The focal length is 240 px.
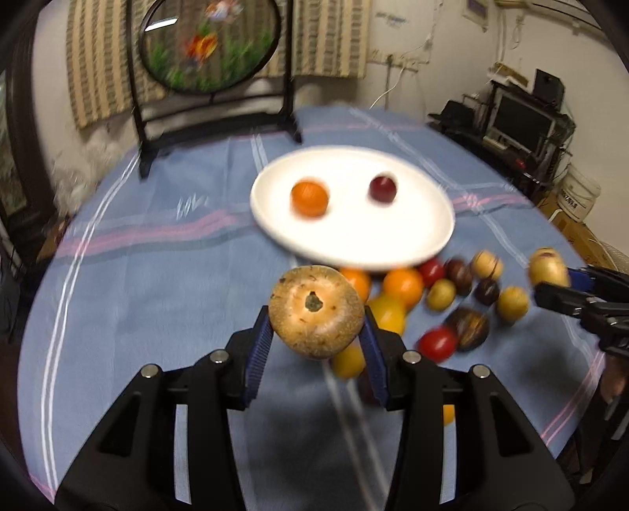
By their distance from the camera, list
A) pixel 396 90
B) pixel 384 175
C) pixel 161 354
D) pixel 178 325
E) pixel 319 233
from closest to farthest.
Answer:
1. pixel 161 354
2. pixel 178 325
3. pixel 319 233
4. pixel 384 175
5. pixel 396 90

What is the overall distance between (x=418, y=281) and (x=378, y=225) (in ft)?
0.347

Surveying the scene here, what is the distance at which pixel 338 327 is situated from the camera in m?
0.098

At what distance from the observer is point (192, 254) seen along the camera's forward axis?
24.3cm

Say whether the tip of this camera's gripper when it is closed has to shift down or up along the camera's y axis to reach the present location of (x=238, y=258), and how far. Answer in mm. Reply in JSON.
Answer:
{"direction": "up", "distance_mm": 26}

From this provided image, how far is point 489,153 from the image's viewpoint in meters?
0.884

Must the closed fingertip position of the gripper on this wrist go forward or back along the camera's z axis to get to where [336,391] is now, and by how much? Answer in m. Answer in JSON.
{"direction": "forward", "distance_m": 0.027}

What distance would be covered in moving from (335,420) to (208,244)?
0.714 feet

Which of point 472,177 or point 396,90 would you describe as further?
point 396,90

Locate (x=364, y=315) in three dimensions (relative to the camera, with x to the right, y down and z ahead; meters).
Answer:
(0.023, 0.031, 0.108)

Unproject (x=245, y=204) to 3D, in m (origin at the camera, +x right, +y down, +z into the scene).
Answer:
(-0.093, -0.060, 0.312)

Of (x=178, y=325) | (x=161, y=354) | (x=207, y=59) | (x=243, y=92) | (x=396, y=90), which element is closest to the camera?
(x=161, y=354)

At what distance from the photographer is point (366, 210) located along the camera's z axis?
306 mm

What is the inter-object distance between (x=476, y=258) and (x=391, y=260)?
11.9cm

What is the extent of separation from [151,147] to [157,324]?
42.2 centimetres

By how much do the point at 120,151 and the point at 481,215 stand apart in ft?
4.672

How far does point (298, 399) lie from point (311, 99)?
4.039ft

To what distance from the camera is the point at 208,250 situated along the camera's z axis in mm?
250

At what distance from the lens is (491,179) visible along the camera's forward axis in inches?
16.12

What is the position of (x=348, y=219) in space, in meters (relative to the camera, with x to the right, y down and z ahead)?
(0.042, -0.036, 0.291)

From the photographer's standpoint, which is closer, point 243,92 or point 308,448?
point 308,448

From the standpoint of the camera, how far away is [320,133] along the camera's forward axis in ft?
1.668

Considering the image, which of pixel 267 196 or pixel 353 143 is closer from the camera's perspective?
pixel 267 196

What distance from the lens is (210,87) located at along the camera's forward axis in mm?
384

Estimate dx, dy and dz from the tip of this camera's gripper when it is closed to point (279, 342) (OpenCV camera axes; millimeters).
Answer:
(-28, 40, 54)

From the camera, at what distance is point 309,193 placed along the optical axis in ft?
0.875

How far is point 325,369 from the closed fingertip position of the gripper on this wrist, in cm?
7.0
